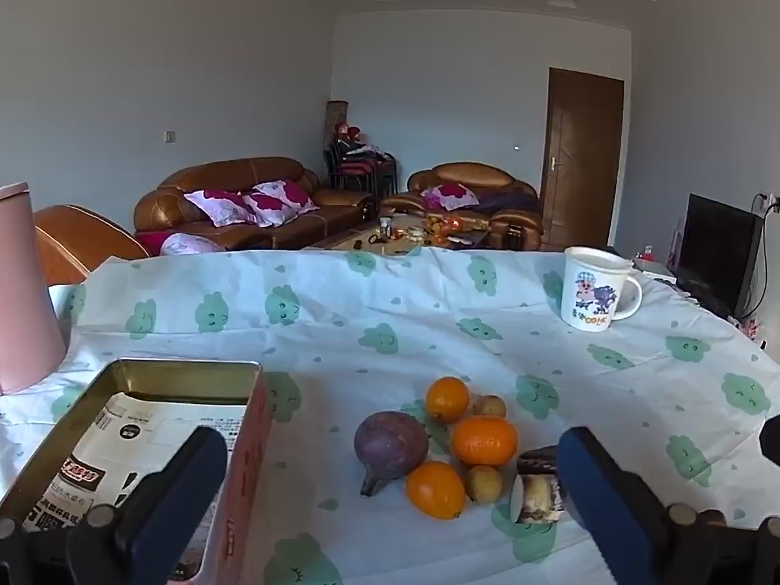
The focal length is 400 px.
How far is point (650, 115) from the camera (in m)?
3.007
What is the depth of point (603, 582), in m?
0.175
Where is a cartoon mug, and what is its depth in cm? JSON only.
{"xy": [599, 280], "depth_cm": 46.7}
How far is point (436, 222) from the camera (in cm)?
241.6
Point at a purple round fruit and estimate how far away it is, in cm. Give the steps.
Location: (389, 440)
Edges: (357, 456), (427, 446)
Size in pixels = √((427 - 357)² + (456 - 446)²) = 71 px
Real size ≈ 4.6 cm
Depth = focal length × real size / size in pixels = 400 × 4.6 / 71 = 25.9 cm
